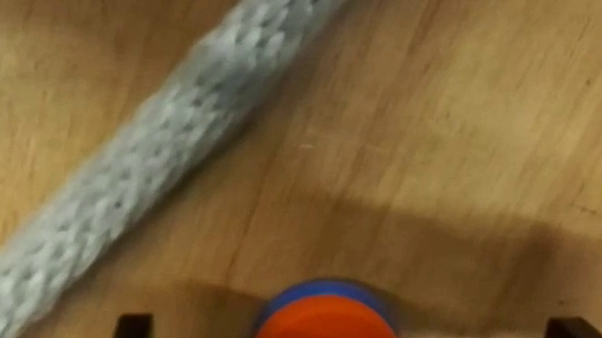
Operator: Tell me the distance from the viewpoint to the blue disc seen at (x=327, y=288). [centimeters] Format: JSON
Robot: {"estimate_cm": 18}
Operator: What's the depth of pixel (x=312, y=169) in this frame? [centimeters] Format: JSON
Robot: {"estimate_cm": 18}
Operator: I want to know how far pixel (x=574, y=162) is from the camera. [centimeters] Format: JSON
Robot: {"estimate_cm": 19}
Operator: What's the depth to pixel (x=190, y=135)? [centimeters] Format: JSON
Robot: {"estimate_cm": 16}
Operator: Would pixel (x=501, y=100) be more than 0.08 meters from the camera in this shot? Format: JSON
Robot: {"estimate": true}
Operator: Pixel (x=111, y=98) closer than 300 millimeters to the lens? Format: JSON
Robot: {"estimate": true}
